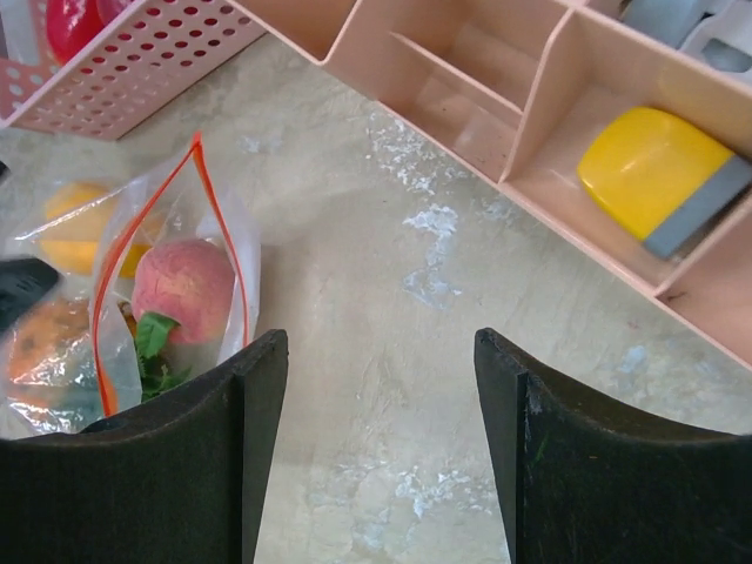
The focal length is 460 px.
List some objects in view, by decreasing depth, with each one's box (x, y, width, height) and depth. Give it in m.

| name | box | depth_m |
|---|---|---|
| yellow fruit | [39, 182, 111, 95] | 0.321 |
| pink plastic basket | [0, 0, 264, 140] | 0.307 |
| green leaf | [135, 313, 44, 47] | 0.293 |
| peach | [132, 240, 103, 104] | 0.285 |
| yellow and gray object | [577, 107, 175, 151] | 0.173 |

